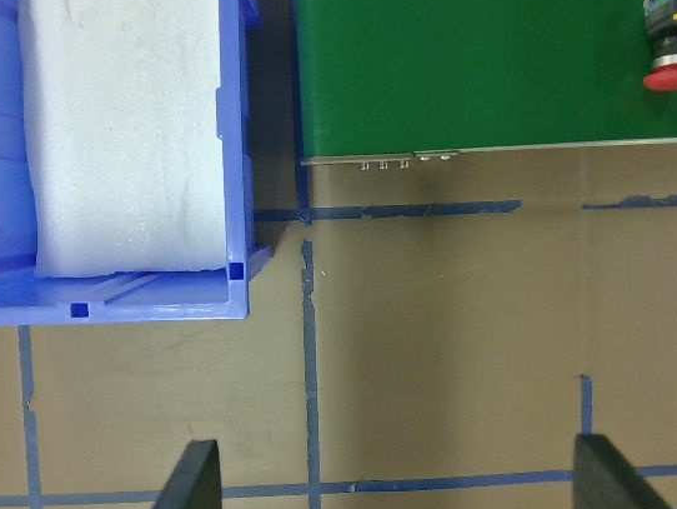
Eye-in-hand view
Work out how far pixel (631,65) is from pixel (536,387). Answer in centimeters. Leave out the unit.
26.9
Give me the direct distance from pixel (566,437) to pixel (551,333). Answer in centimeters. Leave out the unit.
9.3
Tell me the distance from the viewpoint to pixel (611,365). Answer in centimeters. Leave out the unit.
50.1
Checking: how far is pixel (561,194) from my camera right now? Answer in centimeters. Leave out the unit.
48.8
